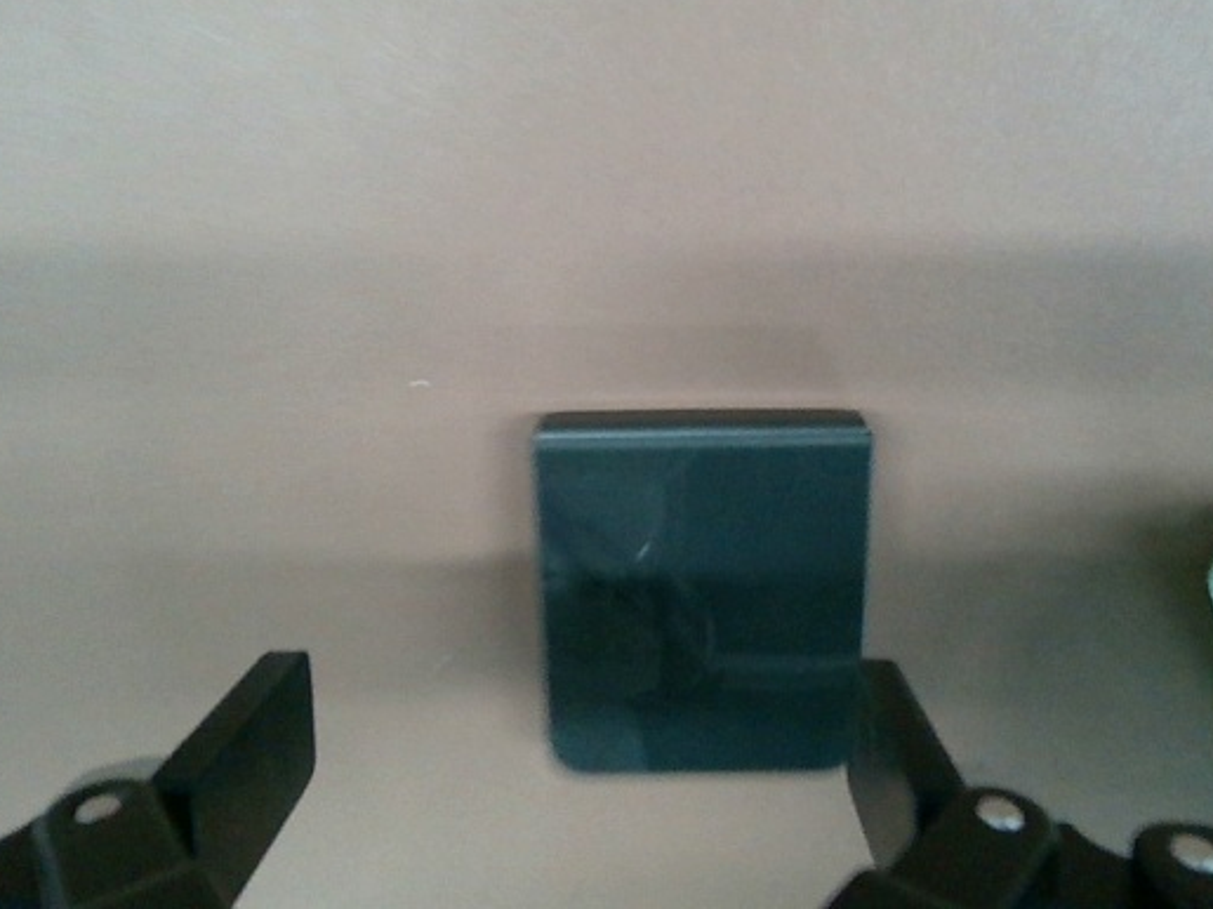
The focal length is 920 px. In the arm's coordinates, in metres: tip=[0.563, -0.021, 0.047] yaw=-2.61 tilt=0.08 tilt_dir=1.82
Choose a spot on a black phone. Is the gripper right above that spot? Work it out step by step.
Black phone: at (705, 578)
Going straight down, the gripper lands at: (602, 582)
Gap right in the image: about 0.023 m
Gap up in the image: about 0.000 m
Image right, in the arm's axes = (cos(yaw), sin(yaw)) = (cos(-2.61), sin(-2.61)) = (-0.862, -0.507)
Image up, in the arm's axes = (-sin(yaw), cos(yaw)) = (0.507, -0.862)
Move = gap right * image right + gap up * image up = 0.023 * (-0.862, -0.507) + 0.000 * (0.507, -0.862) = (-0.020, -0.012) m
Target = tip + move = (0.563, -0.021) + (-0.020, -0.012) = (0.543, -0.033) m
Length of the move = sqrt((-0.020)^2 + (-0.012)^2) = 0.023 m
Lined up (within 0.02 m)? 0.023 >= 0.02, so no
